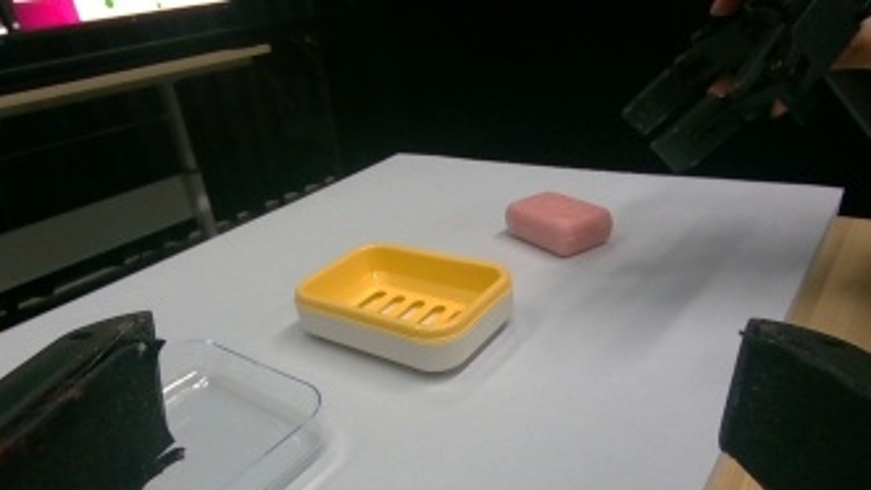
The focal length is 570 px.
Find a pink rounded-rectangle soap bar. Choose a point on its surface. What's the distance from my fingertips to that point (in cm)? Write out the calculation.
Where the fingertips would meet: at (438, 354), depth ~ 11.4 cm
Pink rounded-rectangle soap bar: at (564, 225), depth ~ 44.6 cm
Forward = object depth - fingertip depth = 44.6 - 11.4 = 33.2 cm
Right of the fingertips ~ 12.7 cm
Down from the fingertips ~ -7.9 cm
Straight-line distance = sqrt(forward**2 + right**2 + down**2) = sqrt(33.2**2 + 12.7**2 + (-7.9)**2) = 36.4 cm
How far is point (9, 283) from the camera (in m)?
1.79
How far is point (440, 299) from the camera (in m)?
0.40
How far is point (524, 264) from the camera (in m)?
0.46
